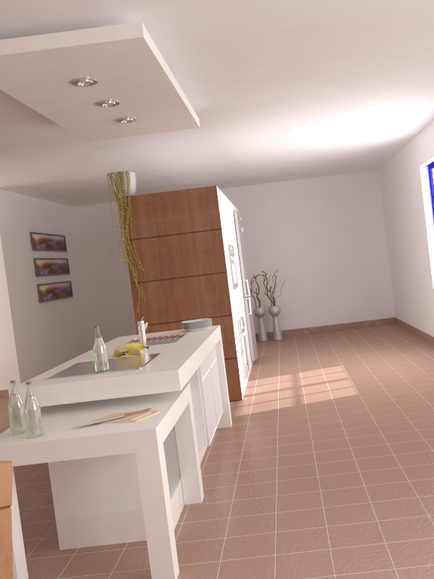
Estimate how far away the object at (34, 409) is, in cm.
280.9
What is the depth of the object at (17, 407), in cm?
291.0
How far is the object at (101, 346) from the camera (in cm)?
340.7
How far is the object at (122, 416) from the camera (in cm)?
296.8
